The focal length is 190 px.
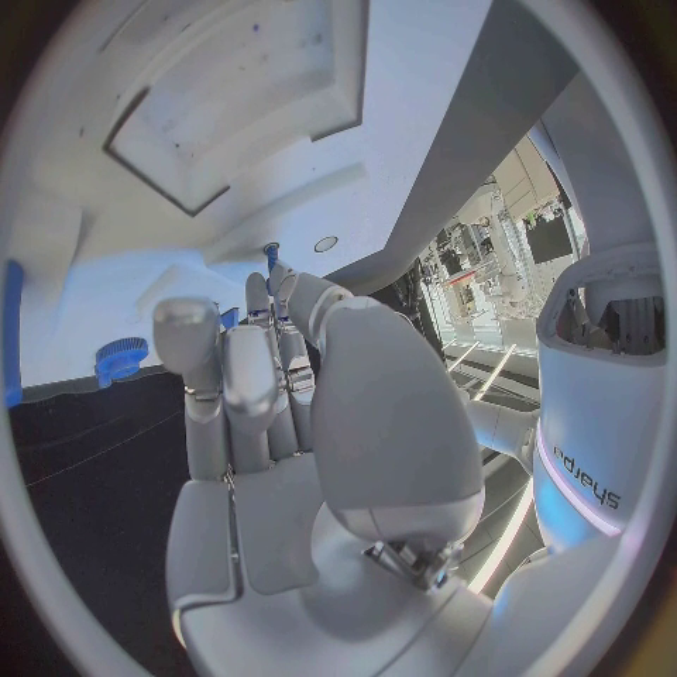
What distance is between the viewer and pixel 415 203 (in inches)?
6.69

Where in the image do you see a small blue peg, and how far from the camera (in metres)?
(271, 254), 0.124 metres

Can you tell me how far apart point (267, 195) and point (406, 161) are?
0.096 m

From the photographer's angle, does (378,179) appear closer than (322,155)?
No

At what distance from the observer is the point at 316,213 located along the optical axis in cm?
12.1

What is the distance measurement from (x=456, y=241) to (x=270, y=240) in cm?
373.9

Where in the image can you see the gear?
(122, 357)

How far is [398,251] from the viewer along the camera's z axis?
32.0 centimetres

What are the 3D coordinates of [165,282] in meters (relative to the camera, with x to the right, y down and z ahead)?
(-0.113, -0.031, 0.098)

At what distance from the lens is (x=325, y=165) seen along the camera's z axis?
0.083 meters

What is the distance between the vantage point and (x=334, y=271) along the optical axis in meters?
0.268

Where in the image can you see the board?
[423,85]

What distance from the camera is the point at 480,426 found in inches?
14.82

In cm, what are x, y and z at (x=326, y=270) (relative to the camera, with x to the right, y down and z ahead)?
(-0.7, -7.1, 24.1)

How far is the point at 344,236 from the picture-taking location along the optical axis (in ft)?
0.573

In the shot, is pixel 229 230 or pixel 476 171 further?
pixel 476 171

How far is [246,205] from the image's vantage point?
0.083 metres

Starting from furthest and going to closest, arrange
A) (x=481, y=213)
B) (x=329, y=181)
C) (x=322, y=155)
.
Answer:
1. (x=481, y=213)
2. (x=329, y=181)
3. (x=322, y=155)

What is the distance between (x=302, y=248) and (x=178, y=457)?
90.2cm

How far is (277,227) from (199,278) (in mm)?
66
